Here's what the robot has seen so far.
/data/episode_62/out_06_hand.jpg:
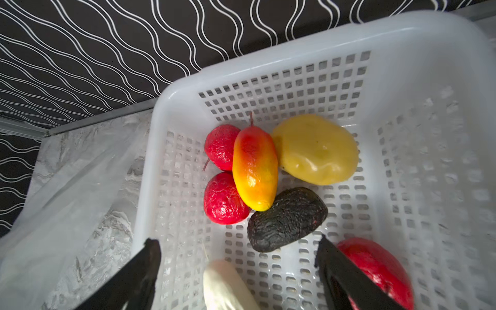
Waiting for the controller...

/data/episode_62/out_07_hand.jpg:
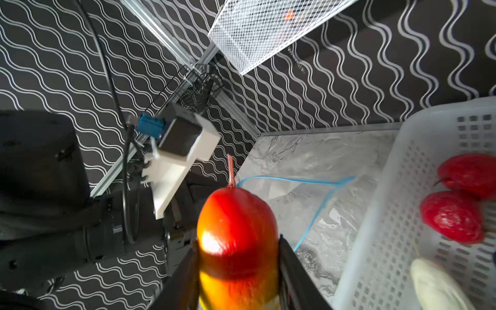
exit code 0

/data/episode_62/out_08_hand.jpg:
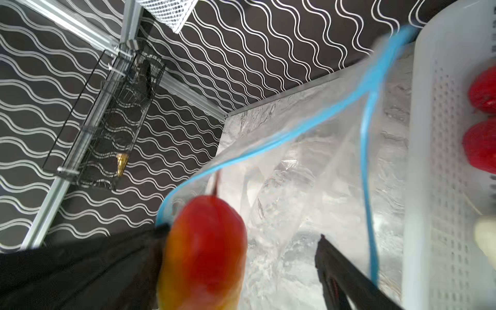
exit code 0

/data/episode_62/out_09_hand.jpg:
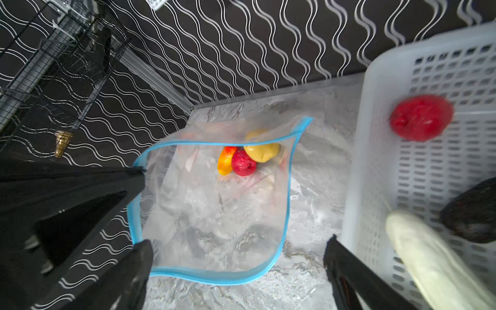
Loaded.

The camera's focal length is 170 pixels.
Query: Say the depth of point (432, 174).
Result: 23.6 centimeters.
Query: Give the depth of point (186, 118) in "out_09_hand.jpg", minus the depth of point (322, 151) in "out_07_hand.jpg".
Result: 26.4 centimeters.
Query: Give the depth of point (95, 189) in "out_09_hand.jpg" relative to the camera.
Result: 10.4 centimeters.
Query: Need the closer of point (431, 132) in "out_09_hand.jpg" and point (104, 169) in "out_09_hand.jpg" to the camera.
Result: Point (104, 169) in "out_09_hand.jpg".
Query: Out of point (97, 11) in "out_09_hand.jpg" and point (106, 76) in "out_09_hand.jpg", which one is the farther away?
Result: Point (106, 76) in "out_09_hand.jpg".
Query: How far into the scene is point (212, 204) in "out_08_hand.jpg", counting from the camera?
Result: 9.8 centimeters.
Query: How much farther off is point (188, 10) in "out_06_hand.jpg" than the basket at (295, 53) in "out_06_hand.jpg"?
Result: 8.1 centimeters.
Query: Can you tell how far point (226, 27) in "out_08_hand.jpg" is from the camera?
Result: 40.5 centimeters.
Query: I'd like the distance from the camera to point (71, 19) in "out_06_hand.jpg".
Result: 24.2 centimeters.
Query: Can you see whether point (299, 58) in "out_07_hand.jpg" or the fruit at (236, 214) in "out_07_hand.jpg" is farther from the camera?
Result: Point (299, 58) in "out_07_hand.jpg".
